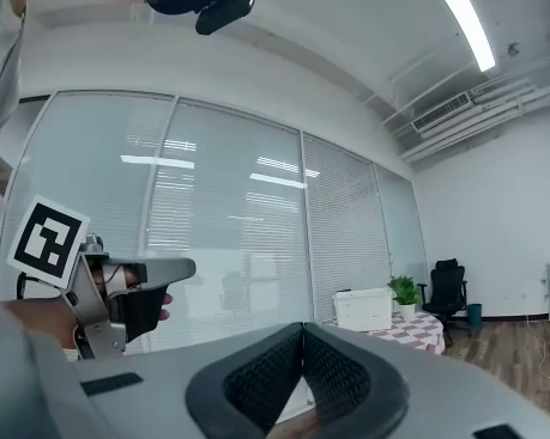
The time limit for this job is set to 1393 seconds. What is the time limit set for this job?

The time limit for this job is 1393 seconds.

what depth is point (393,214) at
Measure in m. Answer in JSON.

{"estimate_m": 2.00}

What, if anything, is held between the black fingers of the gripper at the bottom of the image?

The gripper does not appear to be holding anything.

Given the spot near (361,309) and the office chair near (448,288), return the one closer to the camera. Answer in JSON.

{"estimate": "spot near (361,309)"}

I'd like the distance from the camera to point (230,77). Measure in m. Answer in JSON.

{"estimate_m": 1.55}

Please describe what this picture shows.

The picture shows an office-like room with glass partitions and blinds, a white box and a green plant by a table with a checkered cloth, a black office chair, and a gripper in the foreground with a hand and a second device bearing a black-and-white marker at the left.

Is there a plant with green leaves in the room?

Yes, there is a plant with green leaves in the room.

